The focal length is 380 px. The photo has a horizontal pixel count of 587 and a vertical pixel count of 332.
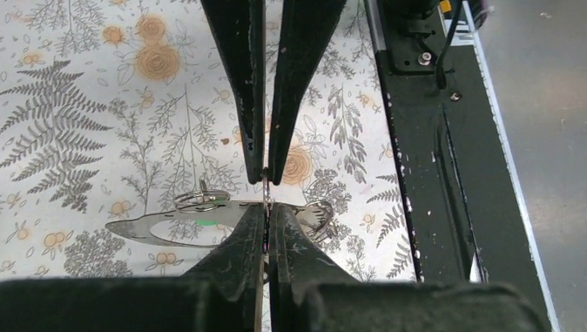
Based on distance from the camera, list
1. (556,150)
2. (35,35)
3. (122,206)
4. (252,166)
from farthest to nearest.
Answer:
(556,150), (35,35), (122,206), (252,166)

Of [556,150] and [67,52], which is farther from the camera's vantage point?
[556,150]

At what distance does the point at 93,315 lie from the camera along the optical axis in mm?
30

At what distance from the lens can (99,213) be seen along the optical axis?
0.325 metres

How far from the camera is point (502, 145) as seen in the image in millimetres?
410

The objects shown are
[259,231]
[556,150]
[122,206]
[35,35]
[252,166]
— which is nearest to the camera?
[259,231]

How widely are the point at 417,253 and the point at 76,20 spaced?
0.417 meters

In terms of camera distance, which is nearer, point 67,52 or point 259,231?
point 259,231

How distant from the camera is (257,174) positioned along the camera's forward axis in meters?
0.146

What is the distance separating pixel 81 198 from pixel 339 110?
0.262 meters

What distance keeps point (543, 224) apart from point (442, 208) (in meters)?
0.109

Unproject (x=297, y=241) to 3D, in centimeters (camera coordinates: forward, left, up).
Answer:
(10.1, -0.1, -2.0)

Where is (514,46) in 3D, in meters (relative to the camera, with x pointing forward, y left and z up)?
(0.457, -0.265, 0.143)

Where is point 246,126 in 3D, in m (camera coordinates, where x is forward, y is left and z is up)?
(0.131, 0.016, 0.014)

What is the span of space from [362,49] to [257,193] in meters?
0.206

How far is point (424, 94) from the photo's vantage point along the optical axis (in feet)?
1.363

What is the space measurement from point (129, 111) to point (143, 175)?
68 mm

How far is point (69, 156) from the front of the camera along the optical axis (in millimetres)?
335

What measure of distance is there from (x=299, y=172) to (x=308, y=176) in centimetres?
1.0

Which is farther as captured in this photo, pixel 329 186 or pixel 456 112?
pixel 456 112

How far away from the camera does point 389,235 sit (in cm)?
36.3

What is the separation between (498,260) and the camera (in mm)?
370

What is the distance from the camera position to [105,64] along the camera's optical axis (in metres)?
0.368
